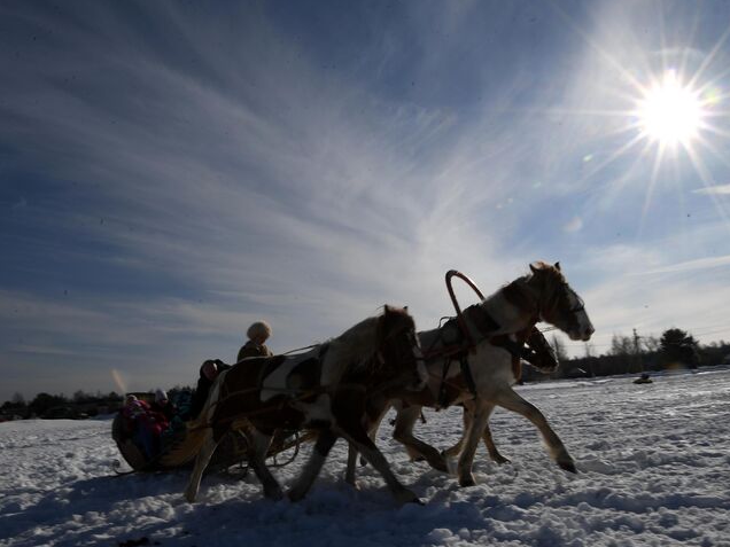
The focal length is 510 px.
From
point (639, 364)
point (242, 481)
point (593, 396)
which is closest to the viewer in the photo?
point (242, 481)

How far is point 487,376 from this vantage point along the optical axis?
529cm

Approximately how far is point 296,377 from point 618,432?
17.0 feet

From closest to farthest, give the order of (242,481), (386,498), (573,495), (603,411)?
(573,495), (386,498), (242,481), (603,411)

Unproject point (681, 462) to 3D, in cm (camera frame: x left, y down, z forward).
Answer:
(-302, 181, 475)

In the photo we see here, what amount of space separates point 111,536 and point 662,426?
7.29 metres

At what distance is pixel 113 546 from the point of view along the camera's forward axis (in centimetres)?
384

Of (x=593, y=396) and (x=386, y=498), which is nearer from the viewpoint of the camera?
(x=386, y=498)

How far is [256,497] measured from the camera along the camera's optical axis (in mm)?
5241

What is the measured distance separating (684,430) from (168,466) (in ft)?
22.3

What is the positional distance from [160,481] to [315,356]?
3324 mm

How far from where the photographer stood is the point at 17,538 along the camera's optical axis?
430cm

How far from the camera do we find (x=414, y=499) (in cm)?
419

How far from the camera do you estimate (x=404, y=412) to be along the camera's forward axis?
6.19 meters

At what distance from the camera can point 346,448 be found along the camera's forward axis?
9.28m

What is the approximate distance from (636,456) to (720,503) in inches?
71.9

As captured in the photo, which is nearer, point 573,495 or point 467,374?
point 573,495

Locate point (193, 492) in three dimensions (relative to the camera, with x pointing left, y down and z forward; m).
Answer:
(1.71, 2.20, 5.17)

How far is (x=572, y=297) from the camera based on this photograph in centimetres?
562

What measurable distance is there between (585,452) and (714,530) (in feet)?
10.3

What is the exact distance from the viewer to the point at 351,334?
4805mm

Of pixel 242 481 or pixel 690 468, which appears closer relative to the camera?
pixel 690 468

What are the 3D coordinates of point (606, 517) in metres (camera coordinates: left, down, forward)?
(-1.64, 1.67, 3.40)
